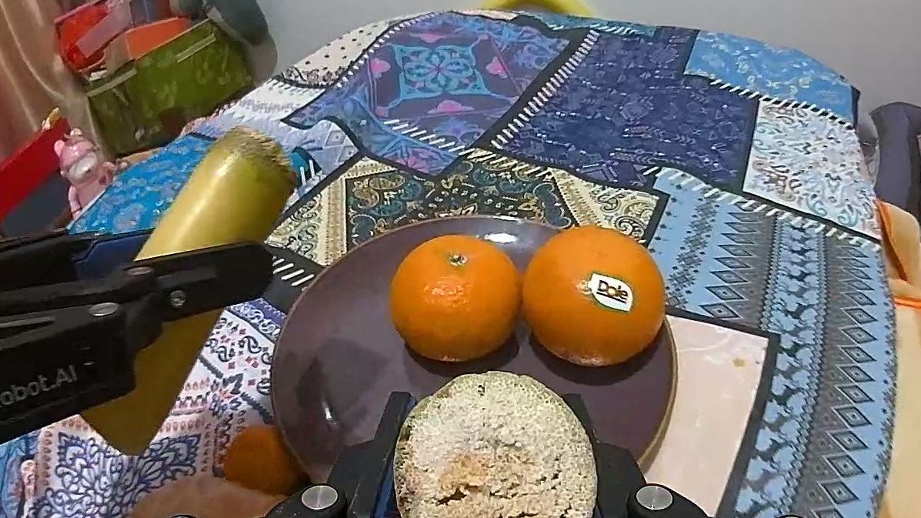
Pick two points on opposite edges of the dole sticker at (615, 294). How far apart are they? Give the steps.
Actual span ≈ 2.0 cm
Endpoints: (587, 287), (633, 299)
Span in the image = √((633 - 587)² + (299 - 287)²) = 48 px
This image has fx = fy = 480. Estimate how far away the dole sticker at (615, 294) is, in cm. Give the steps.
Distance from the camera = focal length × actual span / span in the image = 480 × 2.0 / 48 = 20.0 cm
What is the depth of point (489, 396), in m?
0.095
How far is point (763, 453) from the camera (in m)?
0.183
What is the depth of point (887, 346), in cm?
20.0
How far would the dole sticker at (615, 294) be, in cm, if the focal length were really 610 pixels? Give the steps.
Distance from the camera = focal length × actual span / span in the image = 610 × 2.0 / 48 = 25.4 cm
